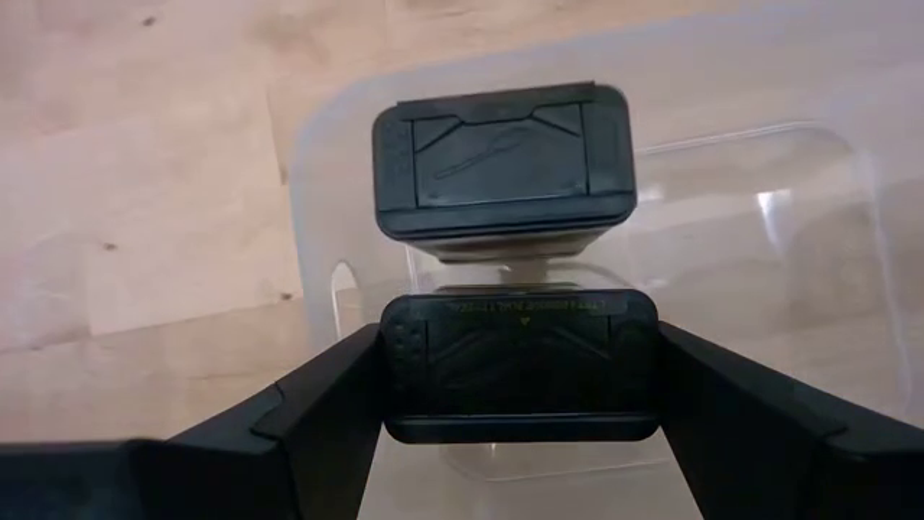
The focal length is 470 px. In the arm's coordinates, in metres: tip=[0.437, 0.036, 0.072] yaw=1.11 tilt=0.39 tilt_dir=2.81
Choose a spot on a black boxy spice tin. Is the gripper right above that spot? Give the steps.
Black boxy spice tin: pixel (520, 363)
Going straight down, the gripper lands at: (509, 346)
Error right in the image ≈ 0.002 m
Error up in the image ≈ -0.001 m
Image right, in the arm's axes = (cos(yaw), sin(yaw)) = (cos(1.11), sin(1.11)) = (0.445, 0.896)
Image up, in the arm's axes = (-sin(yaw), cos(yaw)) = (-0.896, 0.445)
Move = error right * image right + error up * image up = 0.002 * (0.445, 0.896) + (-0.001) * (-0.896, 0.445) = (0.002, 0.001) m
New position = tip + move = (0.437, 0.036) + (0.002, 0.001) = (0.439, 0.037) m
Length of the move = sqrt(0.002^2 + 0.001^2) = 0.002 m
Lined up (within 0.02 m)? 0.002 < 0.02, so yes
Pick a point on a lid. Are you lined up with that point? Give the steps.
Lid: pixel (407, 363)
Going straight down, the gripper lands at: (509, 346)
Error right in the image ≈ -0.021 m
Error up in the image ≈ -0.001 m
Image right, in the arm's axes = (cos(yaw), sin(yaw)) = (cos(1.11), sin(1.11)) = (0.445, 0.896)
Image up, in the arm's axes = (-sin(yaw), cos(yaw)) = (-0.896, 0.445)
Move = error right * image right + error up * image up = -0.021 * (0.445, 0.896) + (-0.001) * (-0.896, 0.445) = (-0.008, -0.019) m
New position = tip + move = (0.437, 0.036) + (-0.008, -0.019) = (0.429, 0.017) m
Length of the move = sqrt((-0.008)^2 + (-0.019)^2) = 0.021 m
Lined up (within 0.02 m)? 0.021 >= 0.02, so no
